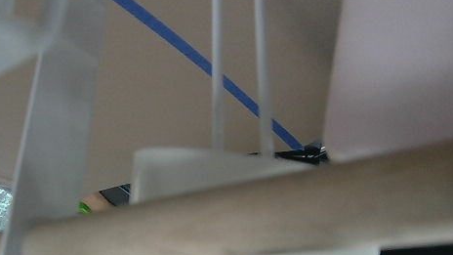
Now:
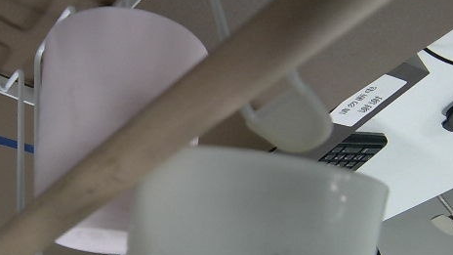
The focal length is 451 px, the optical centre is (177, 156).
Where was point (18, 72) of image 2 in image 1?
out of view
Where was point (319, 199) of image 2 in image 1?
moved
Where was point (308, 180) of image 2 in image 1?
moved
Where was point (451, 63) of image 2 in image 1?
out of view
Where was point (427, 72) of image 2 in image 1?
out of view
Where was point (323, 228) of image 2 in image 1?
moved
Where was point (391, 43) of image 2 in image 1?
out of view
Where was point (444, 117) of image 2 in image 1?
out of view
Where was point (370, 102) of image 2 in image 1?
out of view
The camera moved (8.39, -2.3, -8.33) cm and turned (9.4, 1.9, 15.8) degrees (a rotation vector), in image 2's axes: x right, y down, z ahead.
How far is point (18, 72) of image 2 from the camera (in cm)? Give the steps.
Same point in image 1: out of view, so can't triangulate
Estimated depth: about 30.4 cm
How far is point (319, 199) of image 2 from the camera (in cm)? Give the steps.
Same point in image 1: it moved, so can't triangulate
Estimated depth: about 10.3 cm
